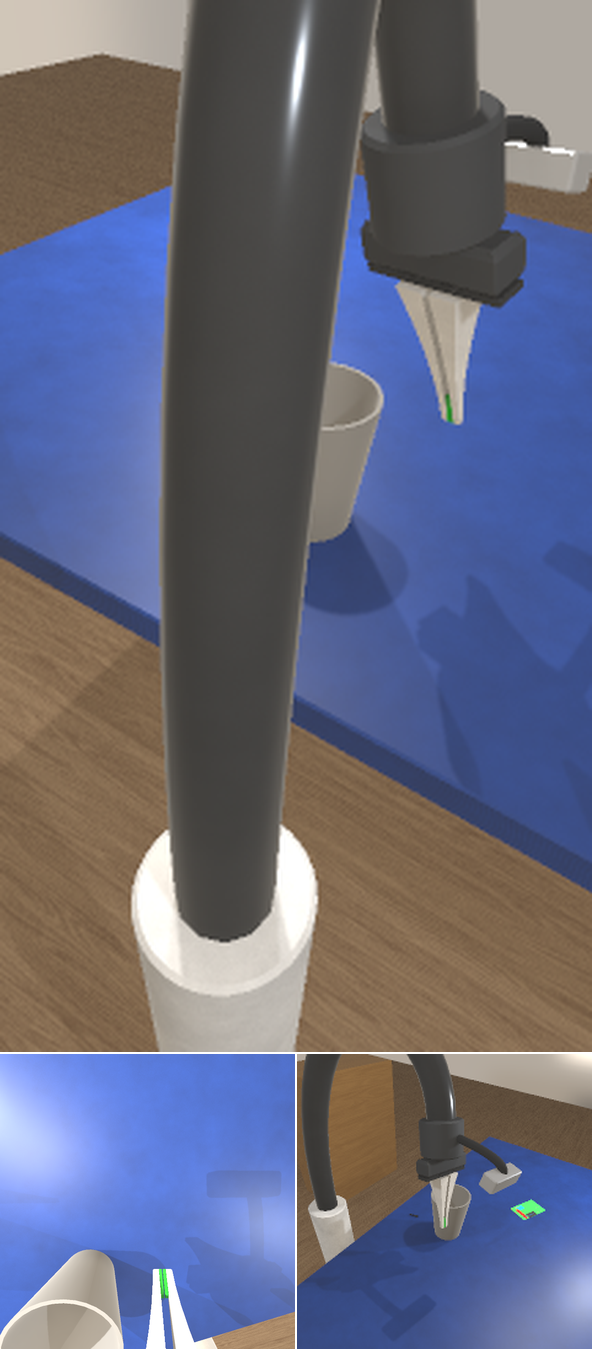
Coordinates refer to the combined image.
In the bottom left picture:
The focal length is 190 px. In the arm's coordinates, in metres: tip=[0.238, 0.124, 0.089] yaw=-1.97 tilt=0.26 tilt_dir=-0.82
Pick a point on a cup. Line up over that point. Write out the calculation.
Cup: pixel (70, 1320)
Spot straight below the gripper: (147, 1228)
Offset right in the picture ≈ -0.090 m
Offset up in the picture ≈ -0.086 m
Picture right, in the arm's axes = (cos(yaw), sin(yaw)) = (cos(-1.97), sin(-1.97)) = (-0.389, -0.921)
Picture up, in the arm's axes = (-sin(yaw), cos(yaw)) = (0.921, -0.389)
Move = offset right * picture right + offset up * picture up = -0.090 * (-0.389, -0.921) + (-0.086) * (0.921, -0.389) = (-0.044, 0.116) m
Target = tip + move = (0.238, 0.124) + (-0.044, 0.116) = (0.194, 0.240) m
Distance to move = sqrt((-0.044)^2 + 0.116^2) = 0.124 m
Lined up to begin with (within 0.02 m)? 0.124 >= 0.02, so no
